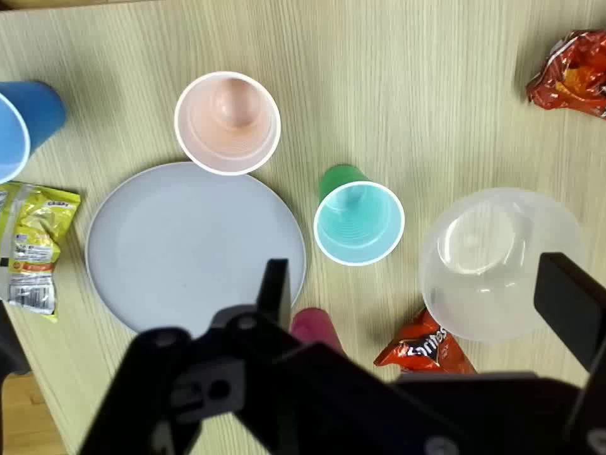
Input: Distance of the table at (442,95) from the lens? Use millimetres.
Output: 529 millimetres.
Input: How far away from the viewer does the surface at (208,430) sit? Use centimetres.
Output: 71.6 centimetres.
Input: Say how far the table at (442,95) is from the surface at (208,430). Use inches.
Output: 23.0 inches.
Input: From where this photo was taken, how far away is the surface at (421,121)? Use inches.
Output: 21.2 inches.
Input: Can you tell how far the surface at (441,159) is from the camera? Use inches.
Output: 22.0 inches.
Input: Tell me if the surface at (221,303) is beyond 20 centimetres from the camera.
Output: Yes.
